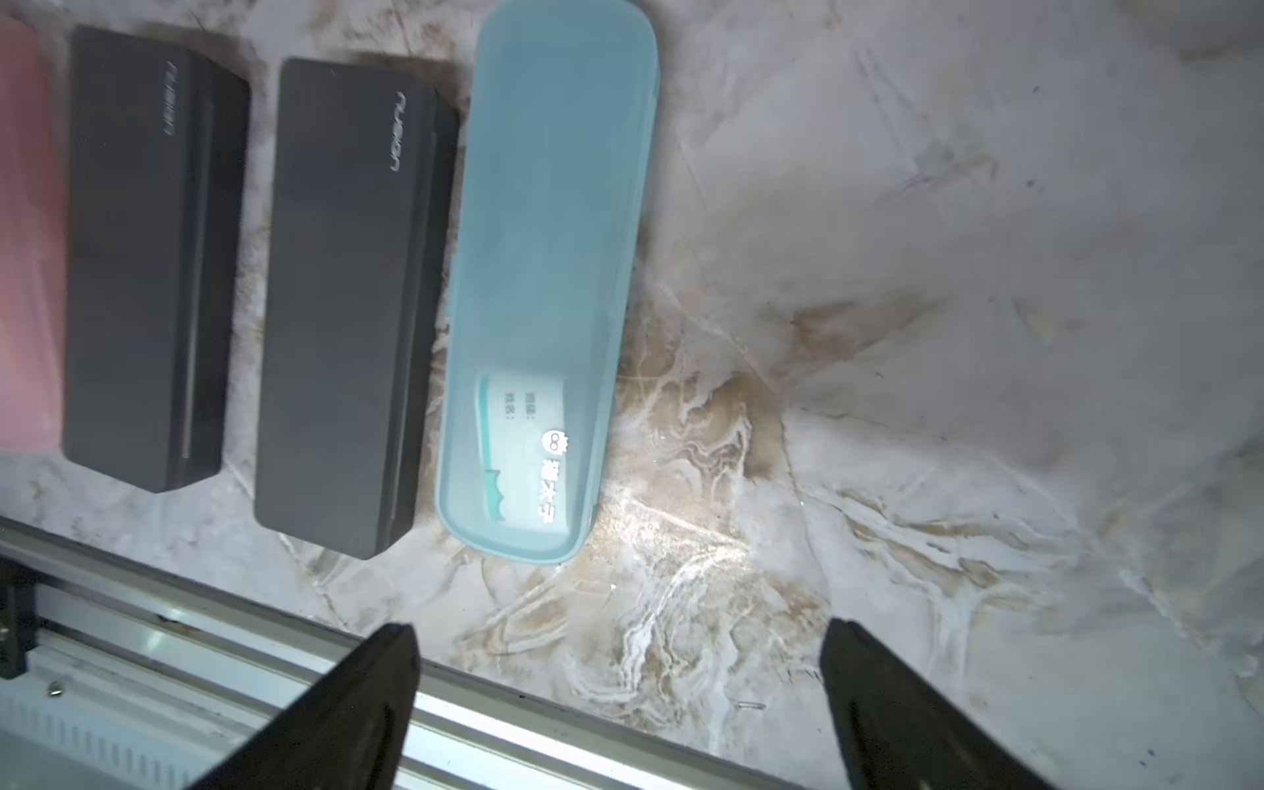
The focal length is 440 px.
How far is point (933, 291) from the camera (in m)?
0.172
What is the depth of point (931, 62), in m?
0.163
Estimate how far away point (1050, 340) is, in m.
0.167
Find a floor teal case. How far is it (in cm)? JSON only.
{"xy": [563, 103], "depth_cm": 17.2}
